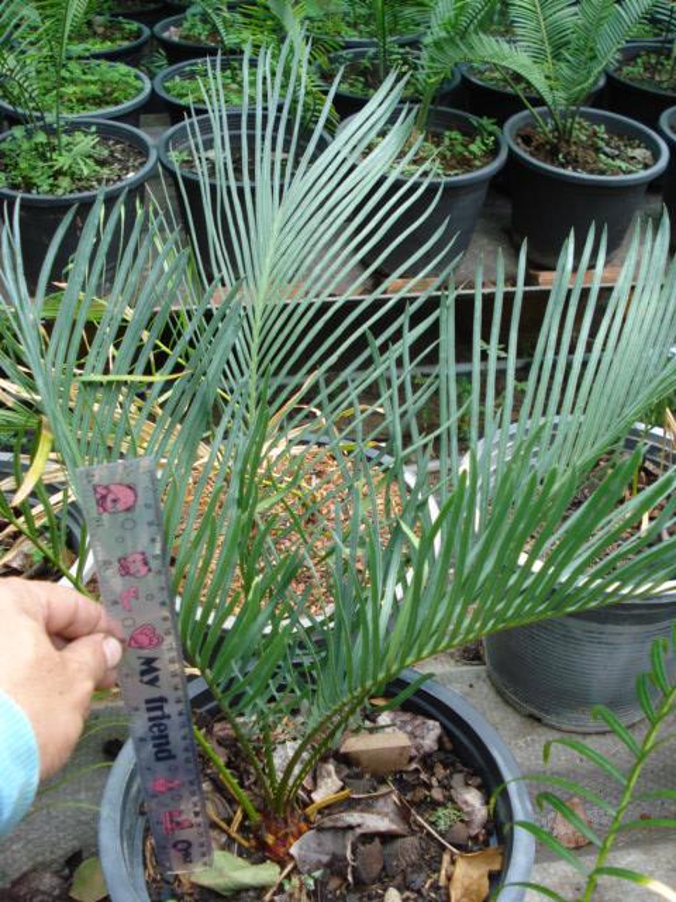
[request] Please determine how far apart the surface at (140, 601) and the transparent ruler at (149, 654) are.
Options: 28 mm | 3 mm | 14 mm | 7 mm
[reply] 28 mm
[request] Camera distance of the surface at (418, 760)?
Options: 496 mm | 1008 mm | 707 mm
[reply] 707 mm
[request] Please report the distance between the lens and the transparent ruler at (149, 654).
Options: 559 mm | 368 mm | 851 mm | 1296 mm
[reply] 559 mm
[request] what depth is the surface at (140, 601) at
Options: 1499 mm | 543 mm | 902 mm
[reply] 543 mm
